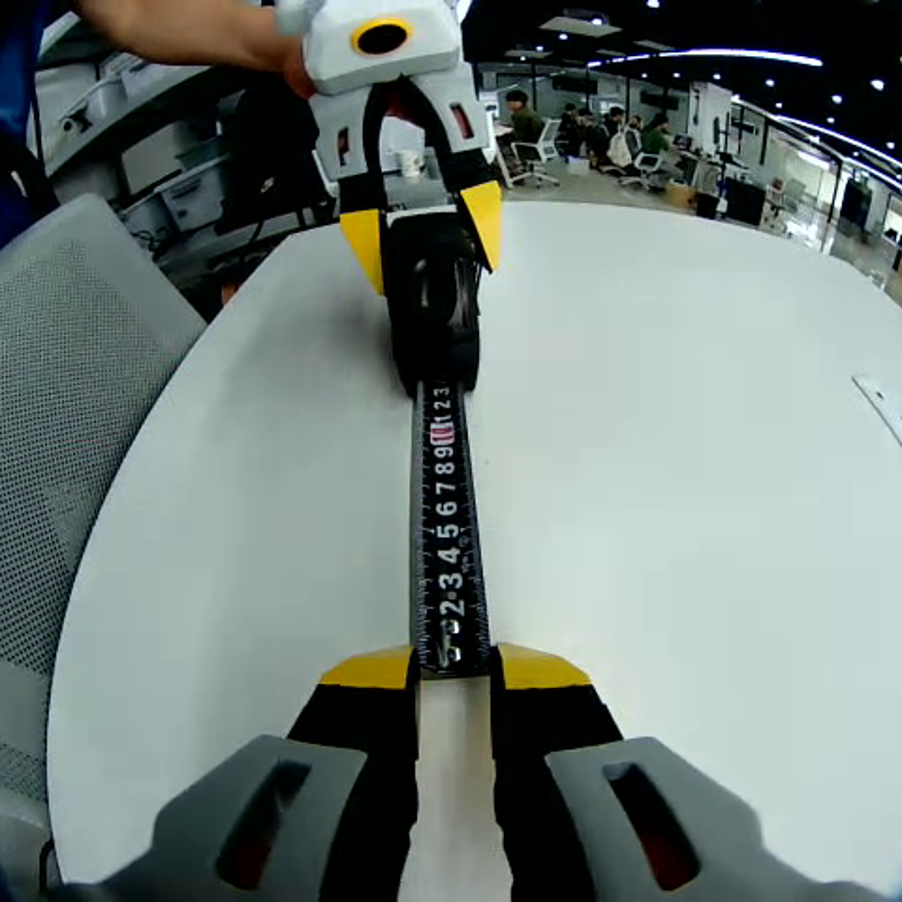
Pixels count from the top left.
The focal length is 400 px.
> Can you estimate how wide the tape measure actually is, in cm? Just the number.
2.4
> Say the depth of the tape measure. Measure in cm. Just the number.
13.1
